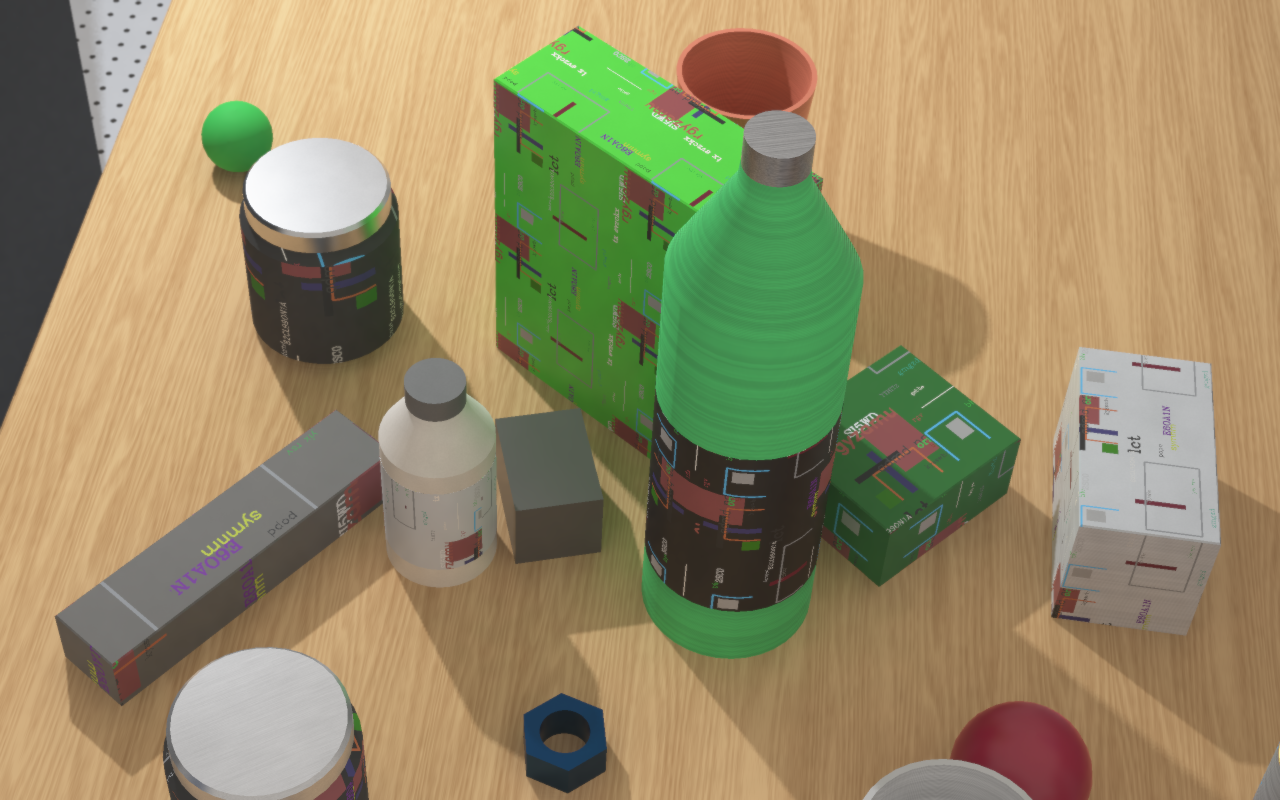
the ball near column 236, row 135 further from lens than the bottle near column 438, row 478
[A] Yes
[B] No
A
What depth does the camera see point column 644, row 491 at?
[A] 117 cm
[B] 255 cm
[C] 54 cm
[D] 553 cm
A
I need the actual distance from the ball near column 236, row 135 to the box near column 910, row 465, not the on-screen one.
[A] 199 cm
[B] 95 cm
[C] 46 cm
C
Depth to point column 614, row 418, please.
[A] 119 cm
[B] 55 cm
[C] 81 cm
A
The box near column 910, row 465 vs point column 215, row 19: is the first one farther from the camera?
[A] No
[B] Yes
A
